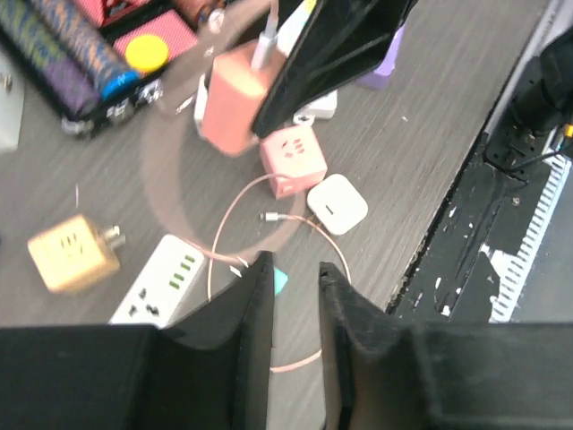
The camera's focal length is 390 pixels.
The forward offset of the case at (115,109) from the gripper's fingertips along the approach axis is 297 mm.
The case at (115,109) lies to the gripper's left.
